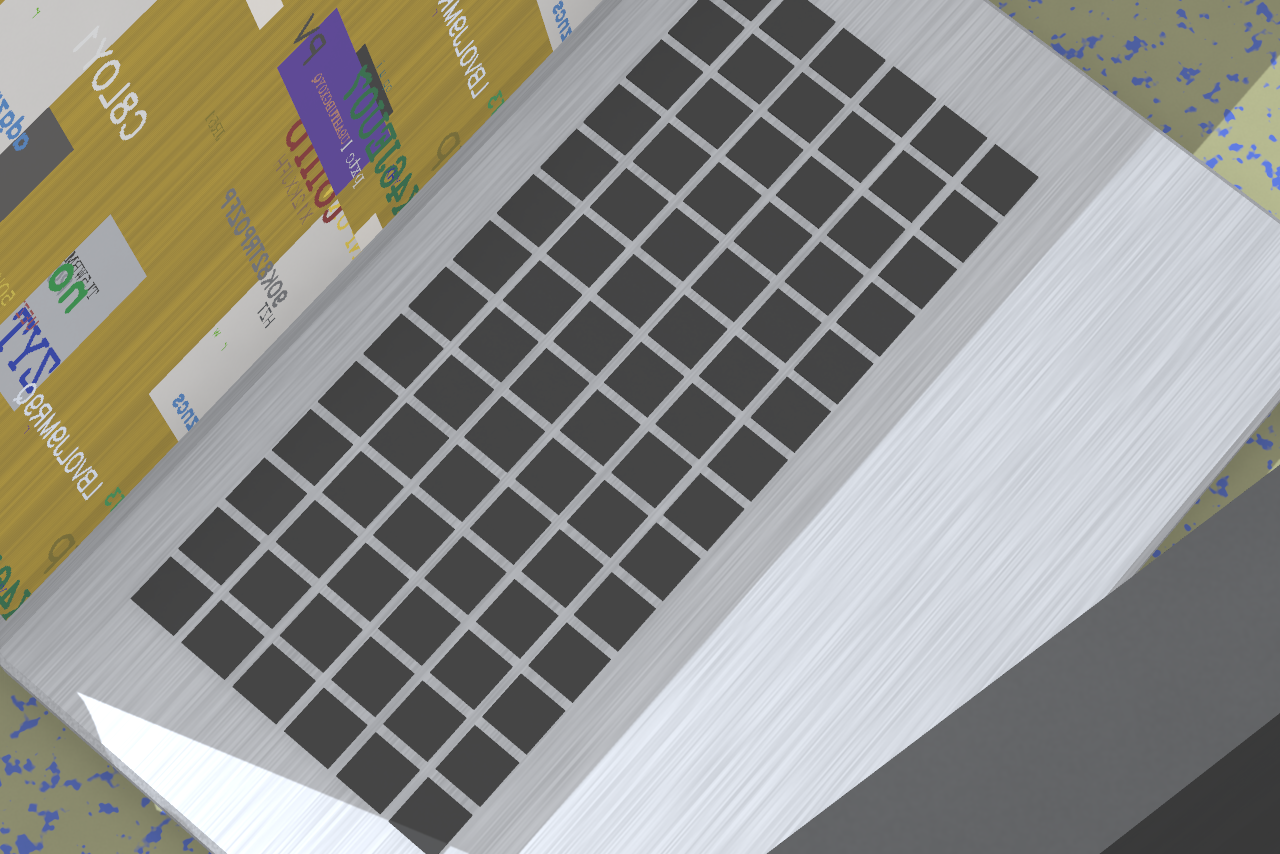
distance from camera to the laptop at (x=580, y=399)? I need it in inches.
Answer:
About 34.6 inches
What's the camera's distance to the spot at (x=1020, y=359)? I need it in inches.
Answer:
About 34.9 inches
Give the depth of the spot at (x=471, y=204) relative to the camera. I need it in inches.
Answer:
About 35.4 inches
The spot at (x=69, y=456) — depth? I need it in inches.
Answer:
About 32.6 inches
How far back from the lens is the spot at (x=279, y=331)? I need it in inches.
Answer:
About 34.4 inches
